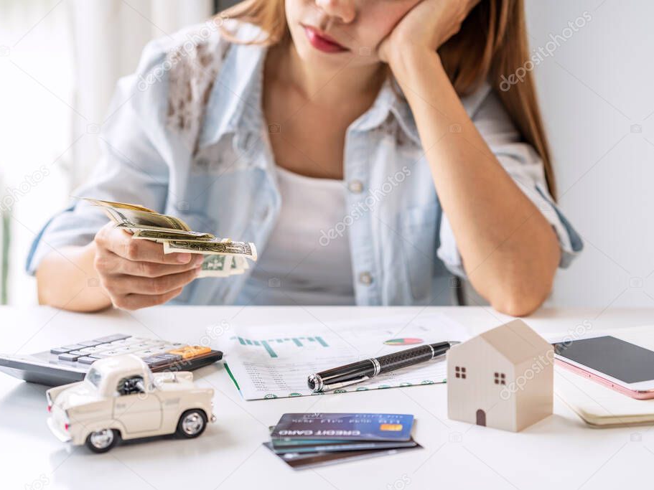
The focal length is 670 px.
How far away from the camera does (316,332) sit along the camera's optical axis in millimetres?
908

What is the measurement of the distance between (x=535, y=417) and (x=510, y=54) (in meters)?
0.97

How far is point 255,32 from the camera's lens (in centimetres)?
141

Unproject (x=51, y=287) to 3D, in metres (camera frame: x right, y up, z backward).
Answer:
(-0.44, -0.07, -1.07)

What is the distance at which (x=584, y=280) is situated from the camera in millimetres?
2115

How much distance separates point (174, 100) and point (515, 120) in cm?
70

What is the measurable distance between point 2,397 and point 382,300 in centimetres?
82

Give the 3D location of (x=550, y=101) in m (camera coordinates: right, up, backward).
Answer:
(0.68, 0.44, -2.05)

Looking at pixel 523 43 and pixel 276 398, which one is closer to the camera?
pixel 276 398

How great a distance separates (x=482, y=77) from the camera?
142cm

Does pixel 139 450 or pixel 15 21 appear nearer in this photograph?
pixel 139 450

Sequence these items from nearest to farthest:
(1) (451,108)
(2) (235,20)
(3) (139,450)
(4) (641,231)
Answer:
(3) (139,450), (1) (451,108), (2) (235,20), (4) (641,231)

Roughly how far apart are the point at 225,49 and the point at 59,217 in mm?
503

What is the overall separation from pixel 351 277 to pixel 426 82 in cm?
44

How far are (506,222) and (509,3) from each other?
0.51 metres

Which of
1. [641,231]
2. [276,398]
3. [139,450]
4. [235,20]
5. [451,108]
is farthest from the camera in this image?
[641,231]

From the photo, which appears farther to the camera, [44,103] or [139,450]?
[44,103]

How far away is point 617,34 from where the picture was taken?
190 centimetres

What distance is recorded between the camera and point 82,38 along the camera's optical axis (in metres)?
2.15

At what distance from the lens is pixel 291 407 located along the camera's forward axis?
0.64 m

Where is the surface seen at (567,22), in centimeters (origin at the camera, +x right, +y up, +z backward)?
(70, 64, -194)

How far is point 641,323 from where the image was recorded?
97 centimetres

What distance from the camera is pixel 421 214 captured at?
1388mm
